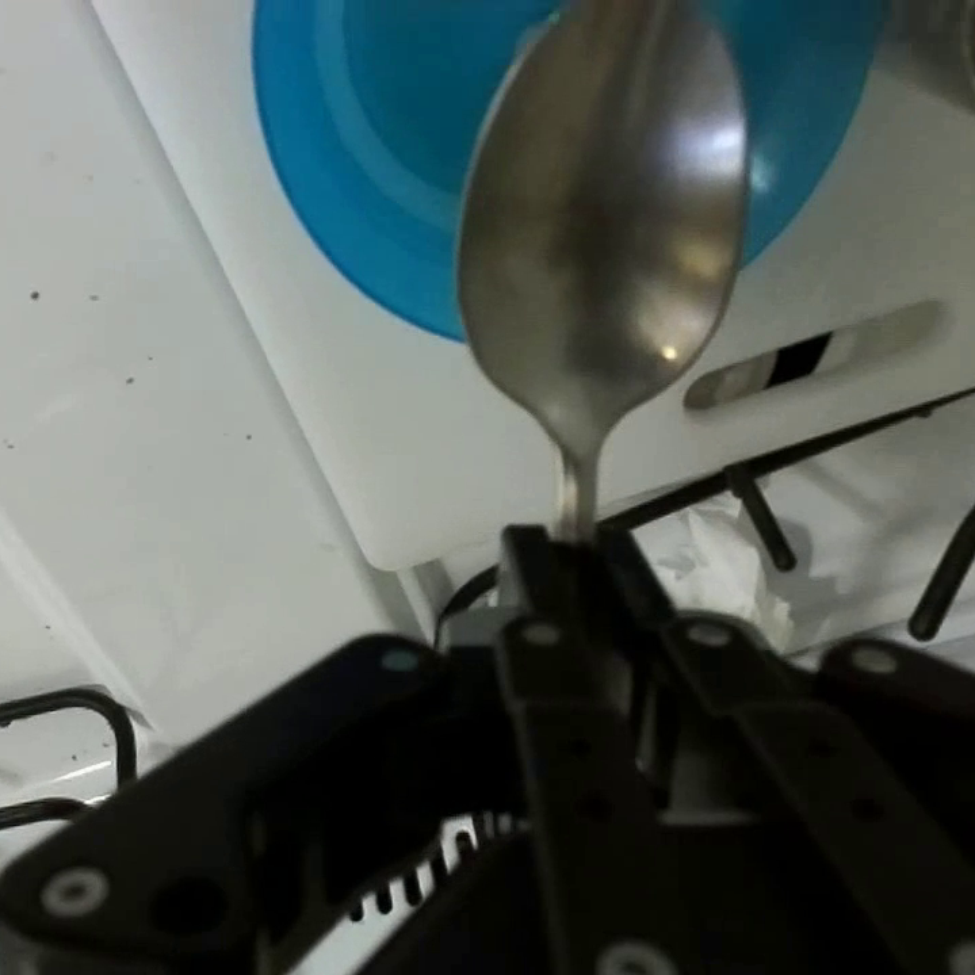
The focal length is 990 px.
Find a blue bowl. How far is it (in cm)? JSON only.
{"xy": [378, 69], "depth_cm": 23.3}
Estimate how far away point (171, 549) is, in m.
0.32
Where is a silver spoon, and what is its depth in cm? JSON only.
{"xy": [607, 191], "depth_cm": 15.0}
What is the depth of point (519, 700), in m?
0.11
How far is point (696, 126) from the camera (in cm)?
14.7
